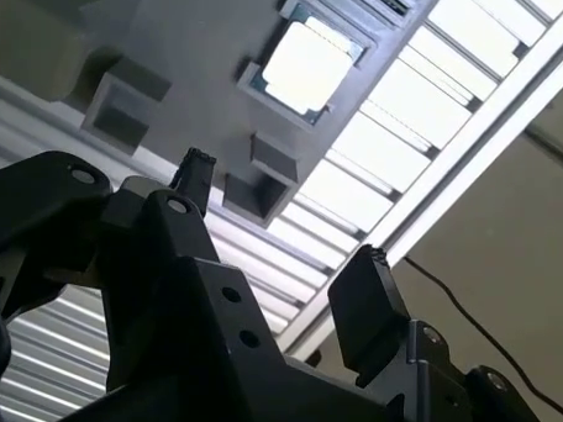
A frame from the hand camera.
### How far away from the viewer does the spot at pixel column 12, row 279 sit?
8.3 centimeters.

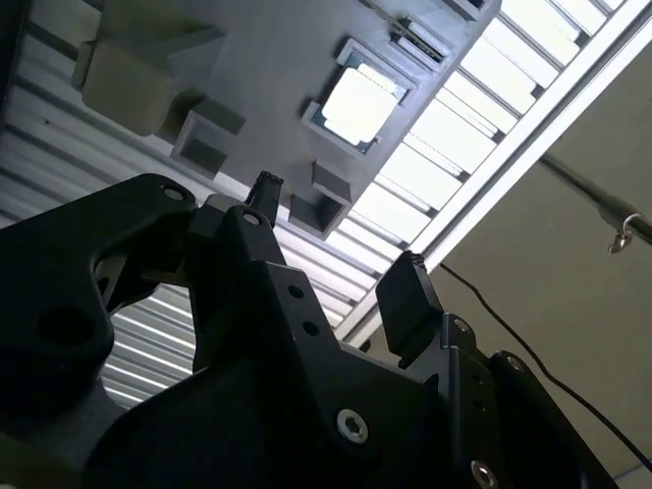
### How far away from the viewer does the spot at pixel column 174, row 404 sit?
6.1 centimeters.

